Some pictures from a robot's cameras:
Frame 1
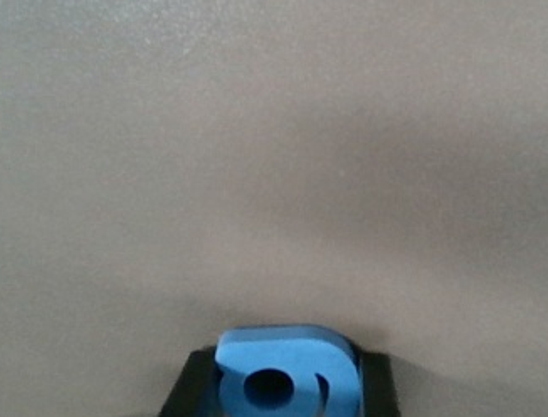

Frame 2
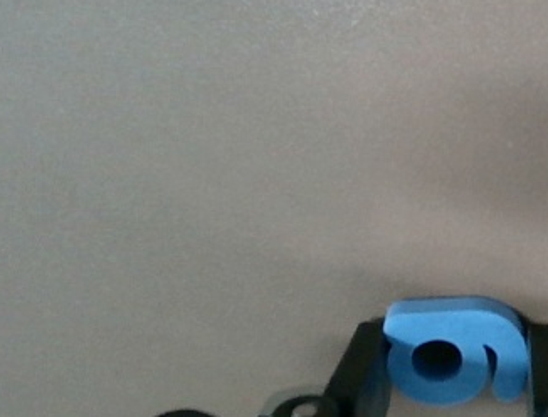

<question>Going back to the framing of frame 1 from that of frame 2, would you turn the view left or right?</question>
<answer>Right</answer>
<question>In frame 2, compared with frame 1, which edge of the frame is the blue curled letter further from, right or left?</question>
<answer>Left</answer>
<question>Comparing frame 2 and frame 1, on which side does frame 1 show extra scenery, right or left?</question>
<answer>Right</answer>
